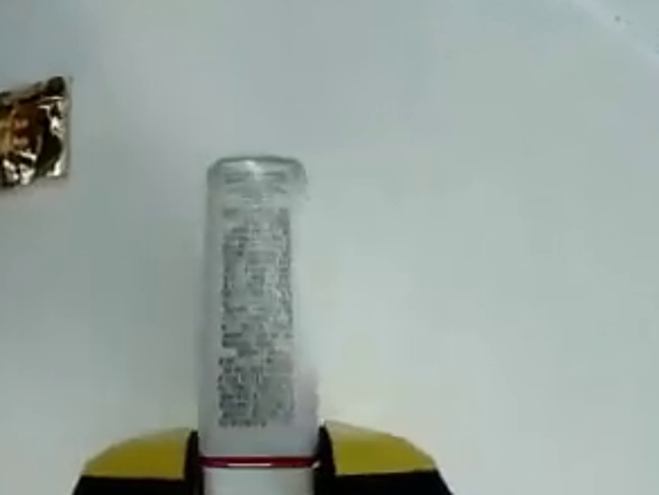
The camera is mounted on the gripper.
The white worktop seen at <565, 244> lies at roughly 179 millimetres from the camera.
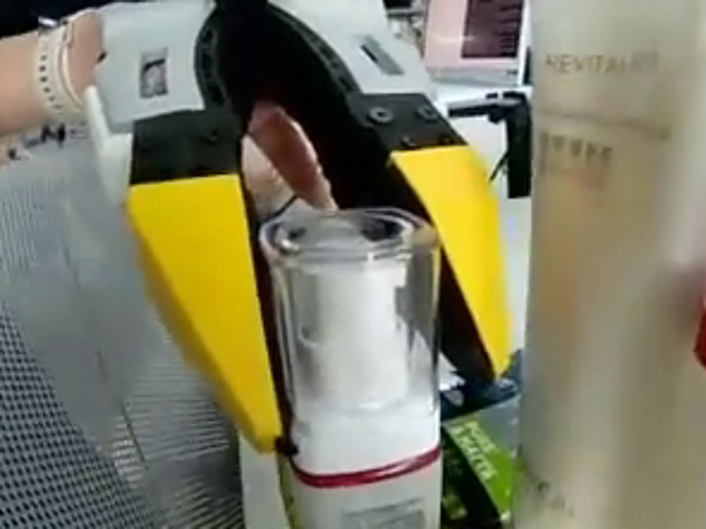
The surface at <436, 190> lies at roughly 95 millimetres from the camera.
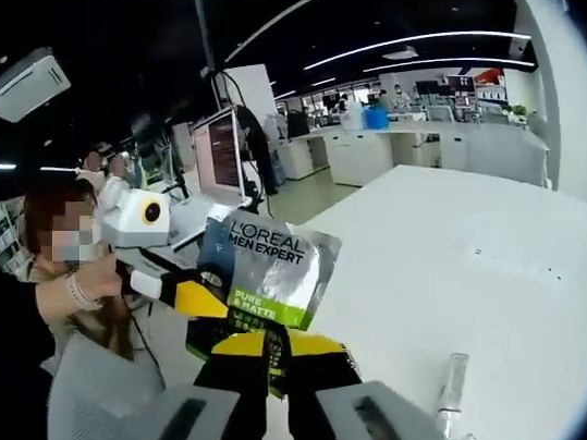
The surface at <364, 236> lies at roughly 542 millimetres from the camera.
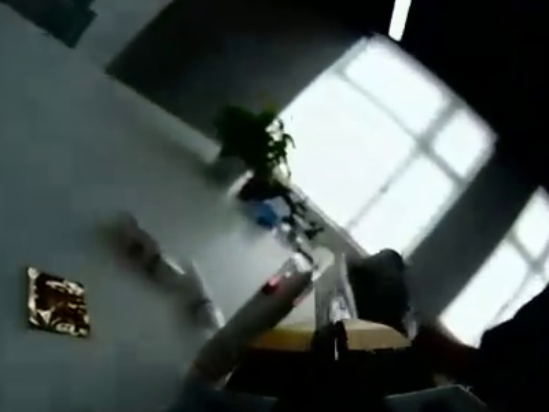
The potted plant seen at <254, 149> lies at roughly 1130 millimetres from the camera.
